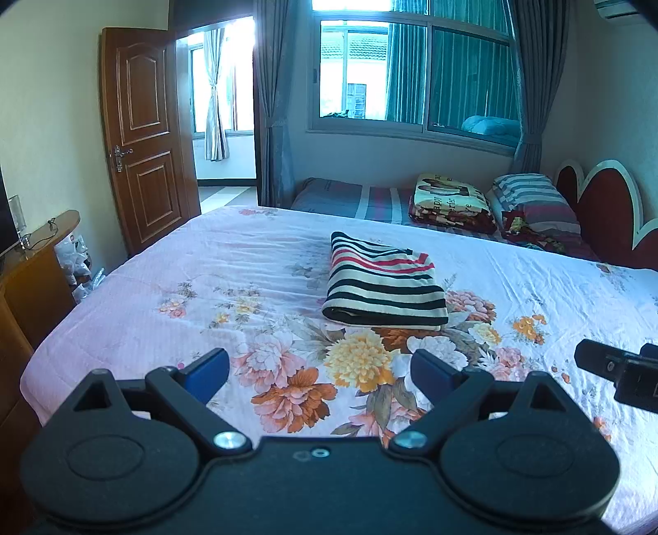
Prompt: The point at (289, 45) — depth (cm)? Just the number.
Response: 169.0

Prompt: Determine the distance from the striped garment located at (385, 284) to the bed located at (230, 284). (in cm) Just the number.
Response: 31.3

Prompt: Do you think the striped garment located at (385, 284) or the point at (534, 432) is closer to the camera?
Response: point at (534, 432)

